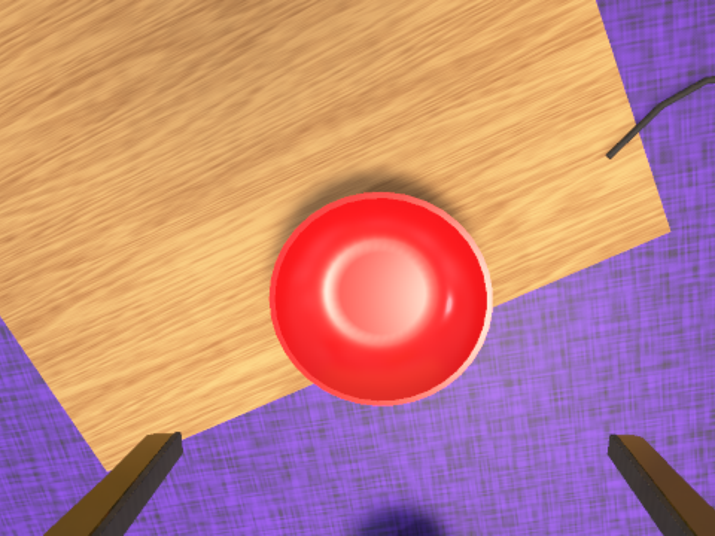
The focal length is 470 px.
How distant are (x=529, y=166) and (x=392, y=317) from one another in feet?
0.369

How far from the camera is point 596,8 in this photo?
0.223 m

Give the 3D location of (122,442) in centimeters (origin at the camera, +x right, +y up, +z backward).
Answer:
(-14.3, -10.8, -30.6)

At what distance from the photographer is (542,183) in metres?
0.245

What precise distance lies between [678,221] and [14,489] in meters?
0.434

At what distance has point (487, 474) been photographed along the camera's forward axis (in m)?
0.289

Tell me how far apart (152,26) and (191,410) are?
21.3cm

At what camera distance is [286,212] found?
26.3cm

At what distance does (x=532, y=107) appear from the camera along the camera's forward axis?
0.778 feet

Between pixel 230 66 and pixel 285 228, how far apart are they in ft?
0.285

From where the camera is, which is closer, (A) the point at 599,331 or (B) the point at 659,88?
(B) the point at 659,88

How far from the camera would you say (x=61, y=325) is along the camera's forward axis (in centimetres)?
29.1

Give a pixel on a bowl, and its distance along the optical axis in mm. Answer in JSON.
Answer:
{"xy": [380, 298], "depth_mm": 264}

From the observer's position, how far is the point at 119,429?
0.996 ft

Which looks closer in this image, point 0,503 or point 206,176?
point 206,176

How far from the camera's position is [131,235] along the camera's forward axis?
274 mm

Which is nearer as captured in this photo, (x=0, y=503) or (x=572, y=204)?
(x=572, y=204)

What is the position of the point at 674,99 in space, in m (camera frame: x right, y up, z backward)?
(0.163, 0.087, -0.225)
